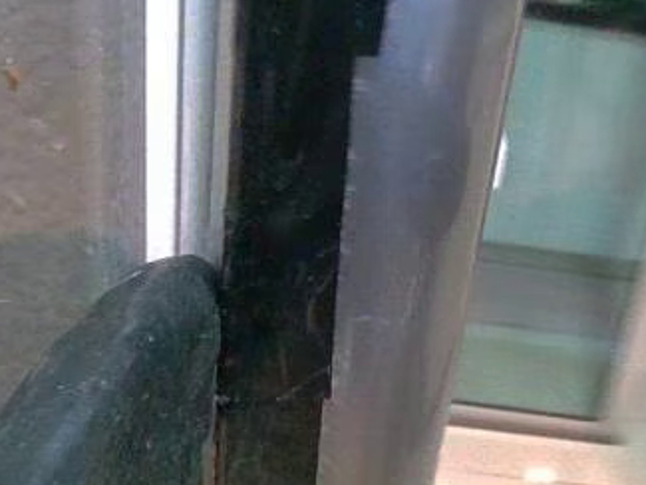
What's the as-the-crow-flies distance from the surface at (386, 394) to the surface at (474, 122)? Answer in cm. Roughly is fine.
4 centimeters.
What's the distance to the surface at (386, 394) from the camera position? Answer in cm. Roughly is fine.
10 centimeters.
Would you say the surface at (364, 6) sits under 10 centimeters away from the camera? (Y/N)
Y.
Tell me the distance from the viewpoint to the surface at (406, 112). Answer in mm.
86 millimeters.
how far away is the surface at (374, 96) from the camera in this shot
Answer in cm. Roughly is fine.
9 centimeters.
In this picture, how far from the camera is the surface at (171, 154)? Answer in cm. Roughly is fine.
10 centimeters.
